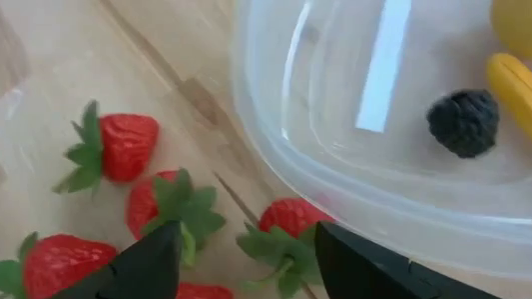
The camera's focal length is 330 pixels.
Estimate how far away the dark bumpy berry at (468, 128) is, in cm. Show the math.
Real size ≈ 2.6 cm
Edges: (451, 93), (481, 153)
Apparent size = sqrt((481 - 451)^2 + (153 - 93)^2) = 67 px
Distance = focal length * real size / apparent size = 330 * 2.6 / 67 = 12.8 cm
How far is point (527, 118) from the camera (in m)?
0.13
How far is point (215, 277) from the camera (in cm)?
14.2
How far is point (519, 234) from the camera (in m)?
0.13
